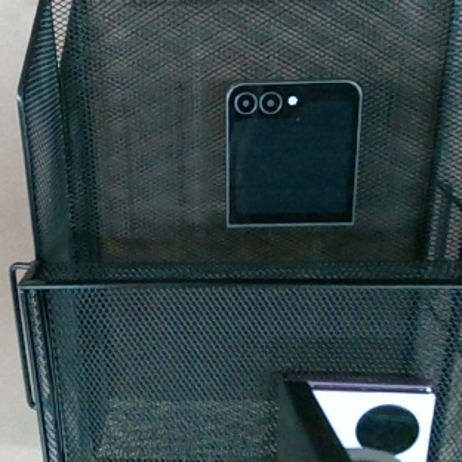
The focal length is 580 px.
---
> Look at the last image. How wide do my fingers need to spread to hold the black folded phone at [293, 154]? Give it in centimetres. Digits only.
7.0
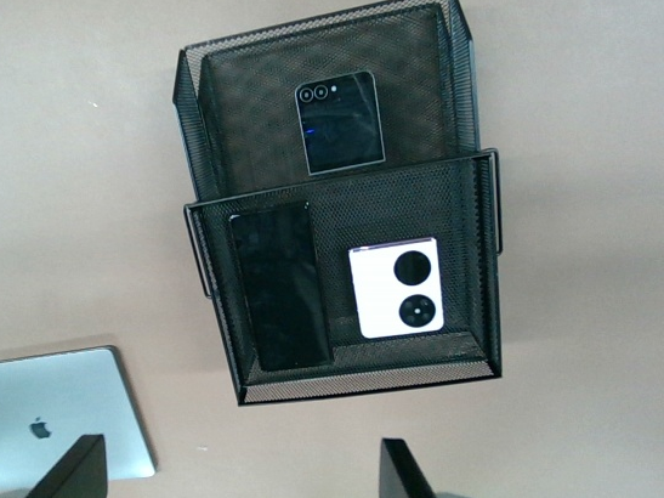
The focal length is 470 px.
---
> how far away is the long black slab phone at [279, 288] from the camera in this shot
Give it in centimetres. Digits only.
43.8
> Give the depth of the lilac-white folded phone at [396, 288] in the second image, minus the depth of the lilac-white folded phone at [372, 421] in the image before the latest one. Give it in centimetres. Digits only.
12.0
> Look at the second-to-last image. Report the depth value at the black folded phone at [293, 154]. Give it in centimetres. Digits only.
31.1
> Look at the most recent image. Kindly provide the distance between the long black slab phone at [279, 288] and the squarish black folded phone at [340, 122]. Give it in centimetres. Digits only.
16.2
